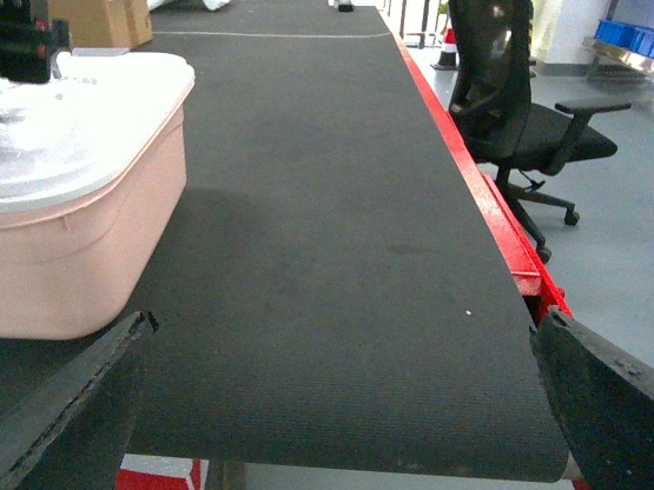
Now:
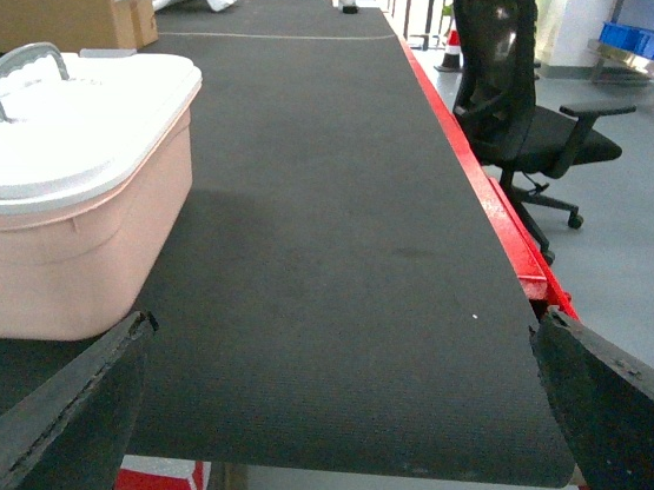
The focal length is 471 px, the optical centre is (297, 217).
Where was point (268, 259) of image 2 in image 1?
[262, 257]
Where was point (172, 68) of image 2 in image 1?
[165, 67]
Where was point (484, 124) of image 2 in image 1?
[480, 122]
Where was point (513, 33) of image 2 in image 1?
[508, 31]
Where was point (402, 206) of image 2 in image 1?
[397, 204]
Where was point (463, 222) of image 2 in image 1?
[458, 218]
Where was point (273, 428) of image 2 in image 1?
[268, 425]
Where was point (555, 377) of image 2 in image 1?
on the gripper
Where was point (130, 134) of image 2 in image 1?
[121, 132]
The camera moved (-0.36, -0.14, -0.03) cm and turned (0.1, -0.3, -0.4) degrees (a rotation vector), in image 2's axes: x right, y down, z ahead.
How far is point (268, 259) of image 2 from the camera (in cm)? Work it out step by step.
In image 1: (262, 257)
Lens distortion: small
Corrected for the turn = (262, 257) rotated by (-0.1, 0.3, 0.4) degrees = (264, 258)
Disparity in x = 264 - 268 = -4 px, too small to triangulate
Depth by eye ~ 48.1 cm
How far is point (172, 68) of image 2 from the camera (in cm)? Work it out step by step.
In image 1: (165, 67)
Lens distortion: small
Corrected for the turn = (165, 67) rotated by (-0.1, 0.3, 0.4) degrees = (169, 67)
Disparity in x = 169 - 172 = -3 px, too small to triangulate
Depth by eye ~ 49.9 cm
